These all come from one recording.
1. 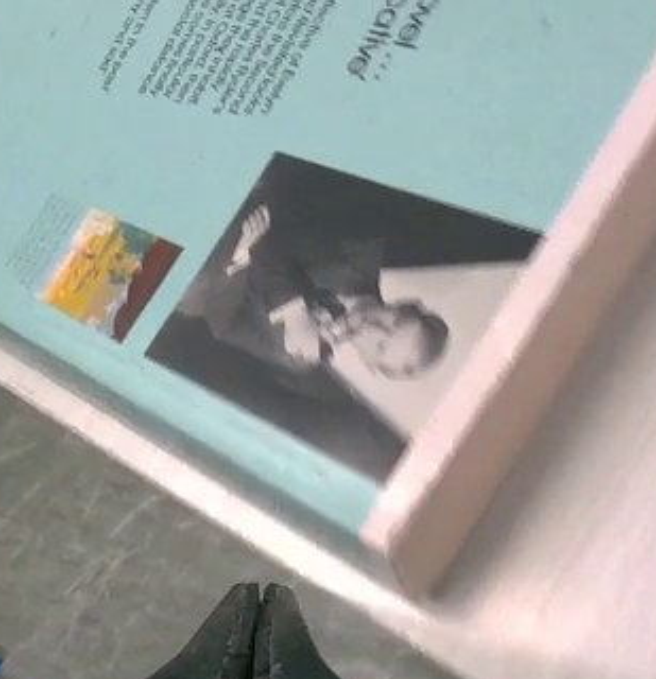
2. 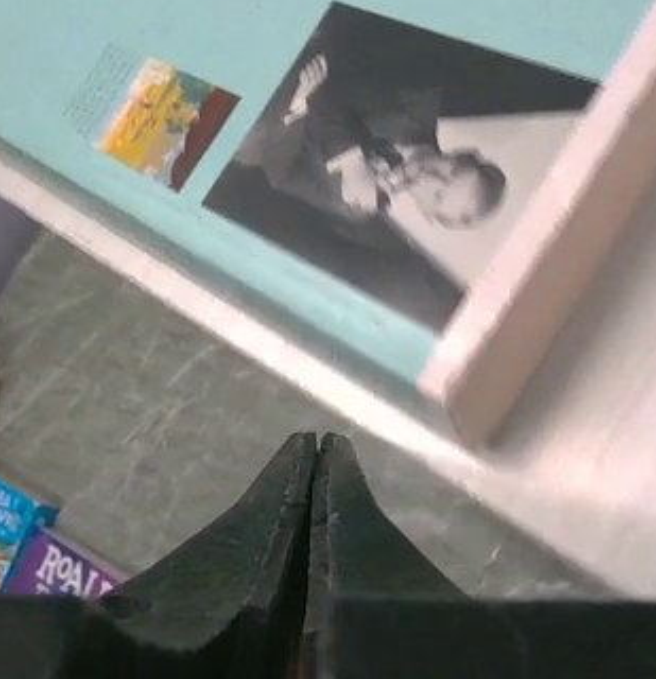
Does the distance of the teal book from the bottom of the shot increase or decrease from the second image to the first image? decrease
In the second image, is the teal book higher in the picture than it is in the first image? yes
